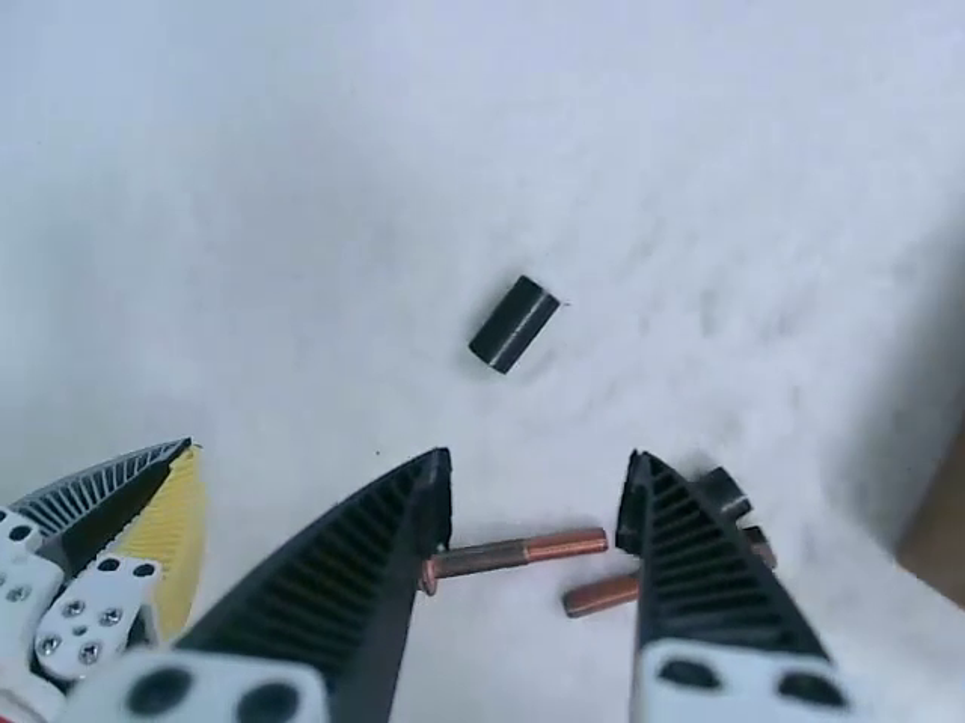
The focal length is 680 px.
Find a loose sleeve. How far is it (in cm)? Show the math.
Position in the image: (513, 324)
Endpoints: (483, 362), (542, 288)
Size in pixels = √((542 - 483)² + (362 - 288)²) = 95 px
Real size ≈ 3.4 cm
Depth = focal length · real size / size in pixels = 680 · 3.4 / 95 = 24.3 cm
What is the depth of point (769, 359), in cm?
24.2
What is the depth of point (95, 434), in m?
0.287
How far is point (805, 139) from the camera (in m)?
0.242
